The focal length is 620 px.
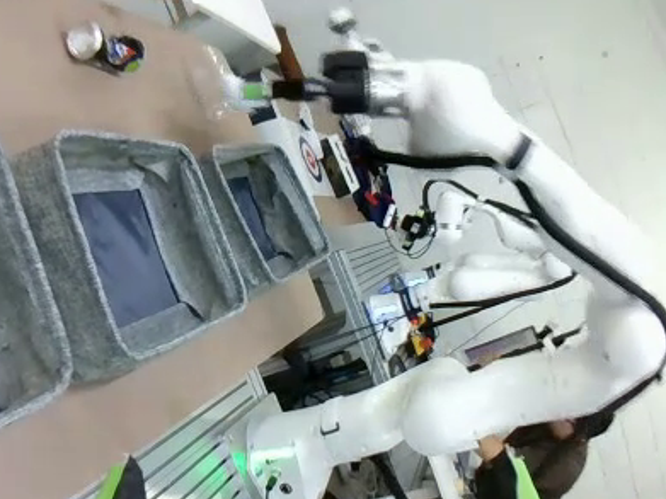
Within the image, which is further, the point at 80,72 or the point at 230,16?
the point at 230,16

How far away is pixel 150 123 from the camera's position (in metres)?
0.851

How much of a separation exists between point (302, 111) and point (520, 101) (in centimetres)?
171.3

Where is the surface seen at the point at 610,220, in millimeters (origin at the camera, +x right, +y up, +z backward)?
(356, 43, -742)

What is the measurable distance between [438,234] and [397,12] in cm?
207.5

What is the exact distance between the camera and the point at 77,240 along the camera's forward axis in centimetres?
49.3

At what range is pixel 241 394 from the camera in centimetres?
109.4

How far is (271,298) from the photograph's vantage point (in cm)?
102.4

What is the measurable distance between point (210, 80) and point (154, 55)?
157 millimetres

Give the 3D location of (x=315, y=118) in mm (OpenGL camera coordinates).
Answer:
(-63, 531, -2469)

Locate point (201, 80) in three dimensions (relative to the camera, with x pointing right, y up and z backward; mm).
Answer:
(-229, 305, -1063)

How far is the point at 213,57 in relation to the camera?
115.0 centimetres

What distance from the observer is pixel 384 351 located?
2.066m

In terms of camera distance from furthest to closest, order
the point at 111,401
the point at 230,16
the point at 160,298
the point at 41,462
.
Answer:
1. the point at 230,16
2. the point at 160,298
3. the point at 111,401
4. the point at 41,462

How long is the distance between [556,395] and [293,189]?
56.6 centimetres

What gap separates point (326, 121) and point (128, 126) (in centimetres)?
184.7

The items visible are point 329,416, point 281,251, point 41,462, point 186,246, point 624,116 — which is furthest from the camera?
point 624,116

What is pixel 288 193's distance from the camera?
3.568 feet

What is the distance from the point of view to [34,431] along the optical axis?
0.465 metres

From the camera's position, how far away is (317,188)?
6.948 ft

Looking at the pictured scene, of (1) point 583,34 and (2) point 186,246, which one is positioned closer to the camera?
(2) point 186,246

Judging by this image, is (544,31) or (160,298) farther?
(544,31)

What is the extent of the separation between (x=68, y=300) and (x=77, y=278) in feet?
0.078
